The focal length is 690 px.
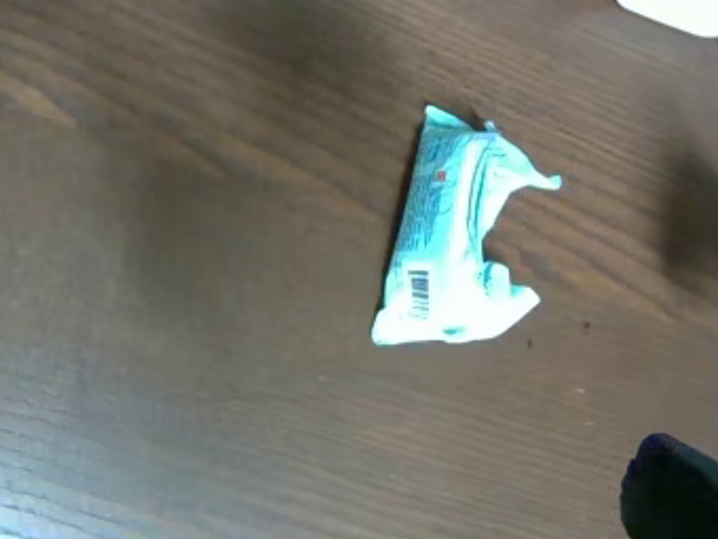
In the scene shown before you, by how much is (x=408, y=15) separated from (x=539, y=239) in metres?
0.146

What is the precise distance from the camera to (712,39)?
457 millimetres

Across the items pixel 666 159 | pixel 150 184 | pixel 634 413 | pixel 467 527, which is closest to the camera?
pixel 150 184

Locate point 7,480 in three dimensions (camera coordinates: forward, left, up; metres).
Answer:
(0.291, 0.154, -0.092)

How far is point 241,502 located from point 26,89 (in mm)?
222

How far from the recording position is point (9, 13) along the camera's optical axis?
315 mm

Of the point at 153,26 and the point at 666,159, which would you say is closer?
the point at 153,26

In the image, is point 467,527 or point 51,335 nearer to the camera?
point 51,335

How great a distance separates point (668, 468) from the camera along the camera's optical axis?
9.1cm

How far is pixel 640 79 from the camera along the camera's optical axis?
1.421ft

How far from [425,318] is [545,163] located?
12.7 cm

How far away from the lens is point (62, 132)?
1.039 ft

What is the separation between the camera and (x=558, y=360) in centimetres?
38.7

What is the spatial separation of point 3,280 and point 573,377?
11.68 inches

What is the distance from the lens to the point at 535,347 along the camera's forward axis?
0.384 meters

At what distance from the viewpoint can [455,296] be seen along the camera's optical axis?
0.340 m

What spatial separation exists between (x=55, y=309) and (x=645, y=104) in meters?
0.359

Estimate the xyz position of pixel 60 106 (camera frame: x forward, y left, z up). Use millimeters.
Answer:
(318, 146, 79)

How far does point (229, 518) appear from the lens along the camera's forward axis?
1.049 feet

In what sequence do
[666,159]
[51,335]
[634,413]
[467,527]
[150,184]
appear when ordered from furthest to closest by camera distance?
[666,159], [634,413], [467,527], [150,184], [51,335]

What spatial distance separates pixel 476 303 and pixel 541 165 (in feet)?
0.350

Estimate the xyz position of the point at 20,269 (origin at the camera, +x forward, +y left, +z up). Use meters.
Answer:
(0.303, 0.156, 0.000)
